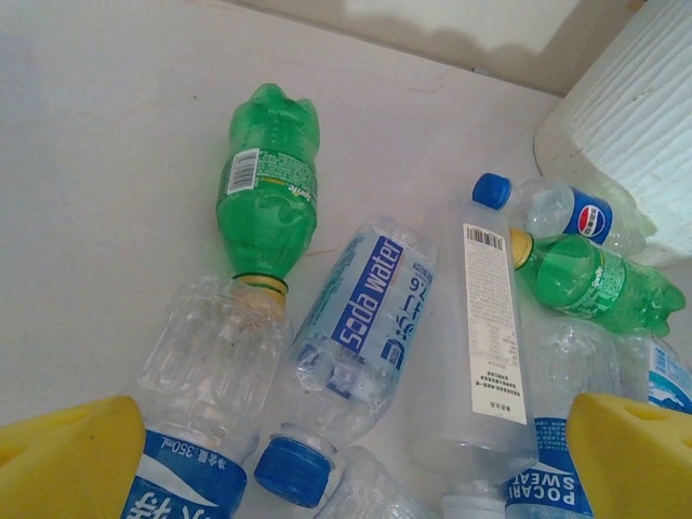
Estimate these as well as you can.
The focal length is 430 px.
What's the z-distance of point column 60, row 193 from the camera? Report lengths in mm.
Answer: Its depth is about 249 mm.
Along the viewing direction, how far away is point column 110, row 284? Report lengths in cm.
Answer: It's roughly 23.3 cm from the lens.
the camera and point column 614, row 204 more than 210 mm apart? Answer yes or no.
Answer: yes
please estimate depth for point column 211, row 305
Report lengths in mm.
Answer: I'd say 187 mm.
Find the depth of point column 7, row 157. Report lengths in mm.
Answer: Looks like 248 mm.
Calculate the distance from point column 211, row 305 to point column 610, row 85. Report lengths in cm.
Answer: roughly 40.9 cm
